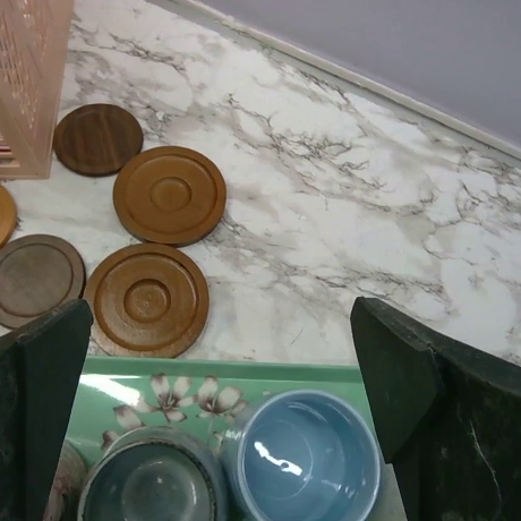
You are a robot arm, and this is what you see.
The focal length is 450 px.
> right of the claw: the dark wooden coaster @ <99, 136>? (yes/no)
no
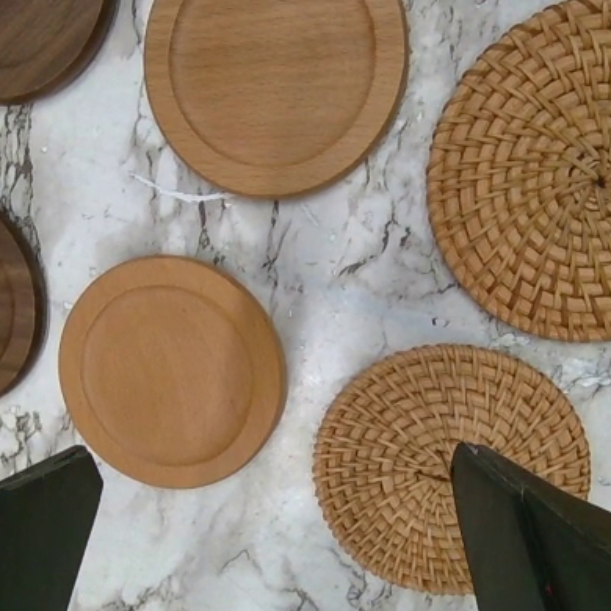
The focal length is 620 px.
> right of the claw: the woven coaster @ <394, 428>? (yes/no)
yes
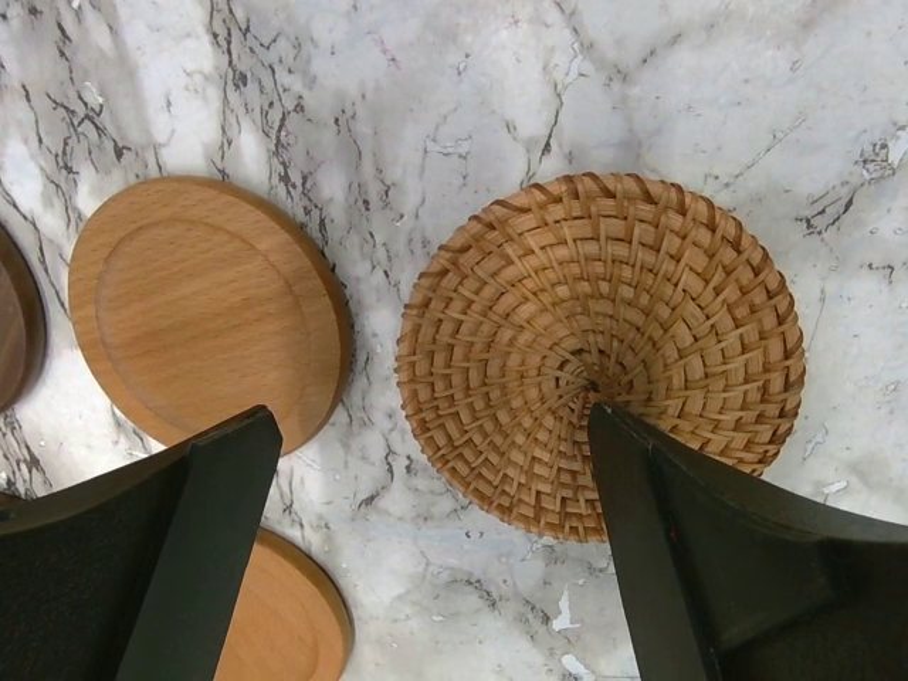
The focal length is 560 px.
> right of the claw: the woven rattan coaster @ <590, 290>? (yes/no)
yes
